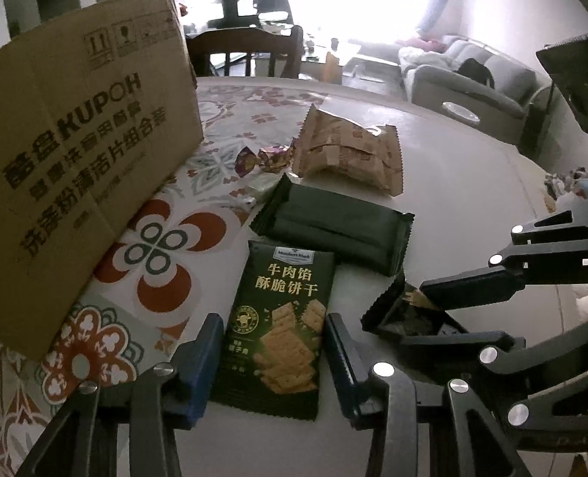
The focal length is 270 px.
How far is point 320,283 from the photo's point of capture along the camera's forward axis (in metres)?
0.13

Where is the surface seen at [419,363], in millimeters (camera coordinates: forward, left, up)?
(100, -58, -55)

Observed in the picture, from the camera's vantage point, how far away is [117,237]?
0.15 metres

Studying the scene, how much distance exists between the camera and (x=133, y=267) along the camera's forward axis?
0.14m

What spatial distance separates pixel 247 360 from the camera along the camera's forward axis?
0.11 metres

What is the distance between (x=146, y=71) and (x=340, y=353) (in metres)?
0.19

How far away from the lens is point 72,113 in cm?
8.8

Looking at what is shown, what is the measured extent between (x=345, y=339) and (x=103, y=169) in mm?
159

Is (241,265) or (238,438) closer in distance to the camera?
(238,438)

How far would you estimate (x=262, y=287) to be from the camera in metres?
0.13

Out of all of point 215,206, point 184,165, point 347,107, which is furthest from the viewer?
point 347,107

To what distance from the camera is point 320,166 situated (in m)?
0.19

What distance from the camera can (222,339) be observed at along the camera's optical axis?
4.27 inches

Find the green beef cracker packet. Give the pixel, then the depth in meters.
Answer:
(282, 331), 0.113 meters

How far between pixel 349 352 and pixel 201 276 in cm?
9.3

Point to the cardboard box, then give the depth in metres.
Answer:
[56,168], 0.090 metres

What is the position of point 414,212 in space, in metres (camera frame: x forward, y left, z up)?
(0.179, -0.089, 0.020)

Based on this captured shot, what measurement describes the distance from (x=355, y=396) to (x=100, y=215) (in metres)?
0.17

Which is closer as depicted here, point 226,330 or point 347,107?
point 226,330
